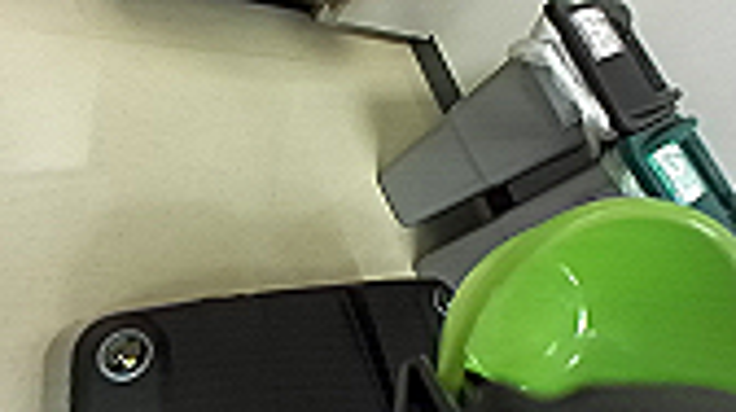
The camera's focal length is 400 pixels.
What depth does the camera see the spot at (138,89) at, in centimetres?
The spot at (138,89) sits about 95cm away.
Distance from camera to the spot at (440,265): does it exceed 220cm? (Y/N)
N
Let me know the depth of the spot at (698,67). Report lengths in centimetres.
Around 102cm.
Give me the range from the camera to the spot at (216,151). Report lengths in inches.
39in, roughly.
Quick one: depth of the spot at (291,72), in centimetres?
Close to 125cm.
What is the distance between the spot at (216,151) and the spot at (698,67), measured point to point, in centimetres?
Somewhere around 125cm.
